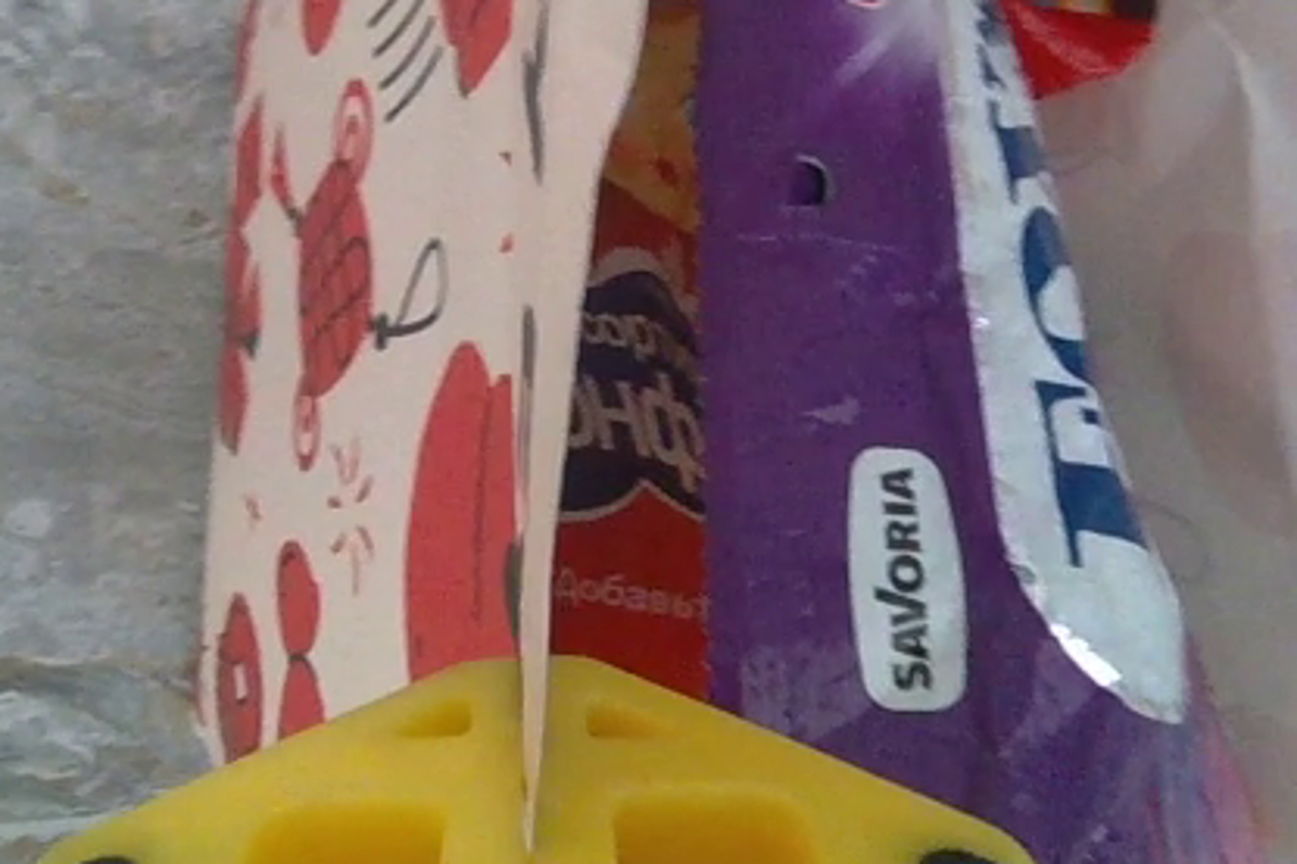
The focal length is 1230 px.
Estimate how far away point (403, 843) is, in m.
0.070
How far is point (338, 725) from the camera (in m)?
0.078
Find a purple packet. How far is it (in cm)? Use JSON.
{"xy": [946, 606], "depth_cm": 10.8}
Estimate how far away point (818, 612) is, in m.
0.108
